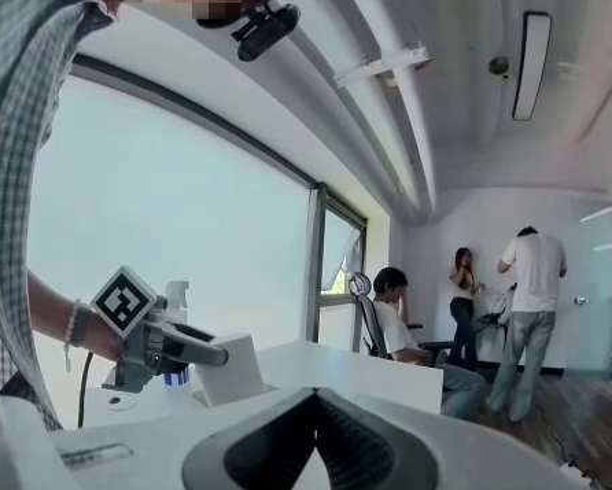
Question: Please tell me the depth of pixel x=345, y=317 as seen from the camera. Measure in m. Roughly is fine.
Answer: 2.02 m.

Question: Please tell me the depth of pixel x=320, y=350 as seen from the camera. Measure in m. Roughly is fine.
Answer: 0.74 m.

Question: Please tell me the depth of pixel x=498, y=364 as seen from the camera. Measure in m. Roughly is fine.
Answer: 1.75 m.

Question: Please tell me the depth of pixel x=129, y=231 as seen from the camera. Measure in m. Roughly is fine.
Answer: 0.69 m.

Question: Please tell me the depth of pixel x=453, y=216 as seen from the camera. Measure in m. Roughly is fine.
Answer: 2.58 m.

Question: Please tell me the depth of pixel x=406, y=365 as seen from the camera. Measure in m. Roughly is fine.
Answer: 0.58 m.

